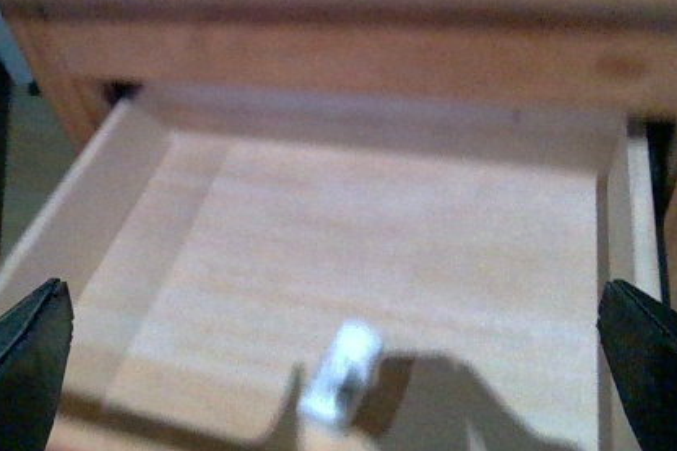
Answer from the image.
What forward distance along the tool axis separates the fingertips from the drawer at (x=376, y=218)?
approx. 26.7 cm
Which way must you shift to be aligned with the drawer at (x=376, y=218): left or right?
right
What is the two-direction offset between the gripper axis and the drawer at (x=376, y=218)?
right: 5.4 cm, down: 17.3 cm
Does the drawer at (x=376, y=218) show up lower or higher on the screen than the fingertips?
higher
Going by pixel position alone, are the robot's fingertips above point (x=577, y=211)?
no
